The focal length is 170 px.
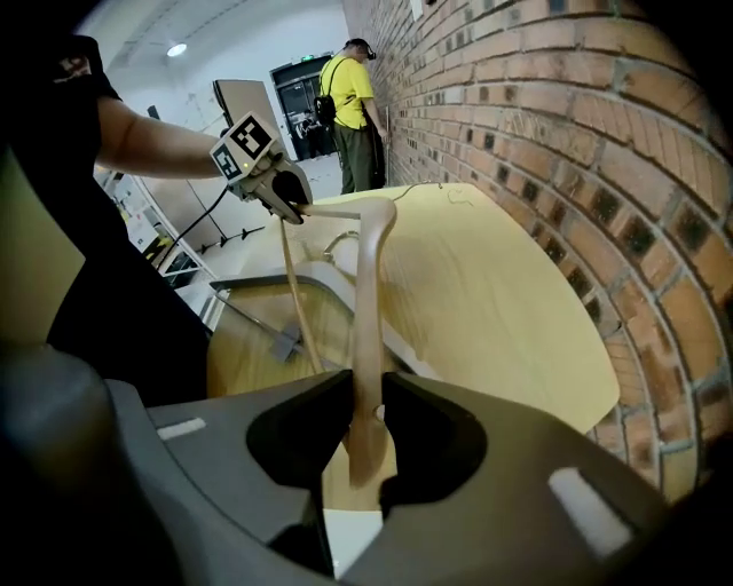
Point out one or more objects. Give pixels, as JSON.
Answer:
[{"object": "yellow shirt", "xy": [356, 103]}]

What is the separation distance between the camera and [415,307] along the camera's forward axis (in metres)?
0.21

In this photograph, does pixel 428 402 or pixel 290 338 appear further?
pixel 290 338

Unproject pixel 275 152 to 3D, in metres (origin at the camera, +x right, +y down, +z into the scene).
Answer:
(-0.144, -0.209, 0.206)

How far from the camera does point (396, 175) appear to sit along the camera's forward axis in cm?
152.8

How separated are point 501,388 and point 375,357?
152 millimetres

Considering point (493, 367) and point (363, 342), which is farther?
point (493, 367)

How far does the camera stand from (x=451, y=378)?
15.7 centimetres

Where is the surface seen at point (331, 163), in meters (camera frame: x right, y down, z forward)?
(-0.885, -2.982, 3.539)

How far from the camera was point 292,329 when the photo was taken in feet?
0.65

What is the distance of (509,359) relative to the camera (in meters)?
0.16

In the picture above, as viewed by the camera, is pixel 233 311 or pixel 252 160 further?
pixel 233 311

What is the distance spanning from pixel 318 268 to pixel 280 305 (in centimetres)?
8.0

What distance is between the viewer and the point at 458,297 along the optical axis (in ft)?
0.70

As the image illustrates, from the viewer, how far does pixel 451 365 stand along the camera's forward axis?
16.5 centimetres

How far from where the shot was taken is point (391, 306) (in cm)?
21.9

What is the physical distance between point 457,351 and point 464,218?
0.29m

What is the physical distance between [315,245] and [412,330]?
0.24m
